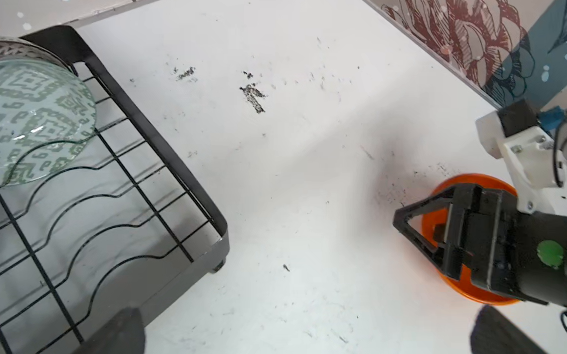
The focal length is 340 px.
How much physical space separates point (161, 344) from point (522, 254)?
0.935 ft

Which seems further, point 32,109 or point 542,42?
point 542,42

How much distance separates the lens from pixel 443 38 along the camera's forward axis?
55.3 cm

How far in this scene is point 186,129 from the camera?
0.398m

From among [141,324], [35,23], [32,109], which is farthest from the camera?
[35,23]

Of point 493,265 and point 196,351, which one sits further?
point 196,351

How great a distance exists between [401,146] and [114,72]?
0.371 metres

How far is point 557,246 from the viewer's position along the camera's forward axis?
214mm

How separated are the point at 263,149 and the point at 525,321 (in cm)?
32.0

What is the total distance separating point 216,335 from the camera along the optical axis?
31.3cm

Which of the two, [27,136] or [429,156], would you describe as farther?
[429,156]

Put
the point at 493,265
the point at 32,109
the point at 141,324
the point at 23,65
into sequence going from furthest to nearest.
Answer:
1. the point at 32,109
2. the point at 23,65
3. the point at 493,265
4. the point at 141,324

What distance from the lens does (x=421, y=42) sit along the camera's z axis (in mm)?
591

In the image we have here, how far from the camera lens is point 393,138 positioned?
0.428 meters

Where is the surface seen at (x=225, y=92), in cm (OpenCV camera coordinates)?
(-7.3, -10.4, 42.9)

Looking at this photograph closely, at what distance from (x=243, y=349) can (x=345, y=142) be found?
0.234 metres

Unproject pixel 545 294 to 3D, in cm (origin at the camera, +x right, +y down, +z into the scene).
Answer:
(17.5, 7.2, 22.5)

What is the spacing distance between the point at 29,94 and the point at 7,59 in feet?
0.183

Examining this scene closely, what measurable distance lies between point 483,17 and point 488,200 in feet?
1.272

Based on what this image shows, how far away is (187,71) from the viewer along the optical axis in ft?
1.432

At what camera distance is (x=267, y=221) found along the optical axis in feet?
1.184

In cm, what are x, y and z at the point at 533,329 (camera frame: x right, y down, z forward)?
(25.2, 14.1, 34.5)

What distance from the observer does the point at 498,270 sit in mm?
231
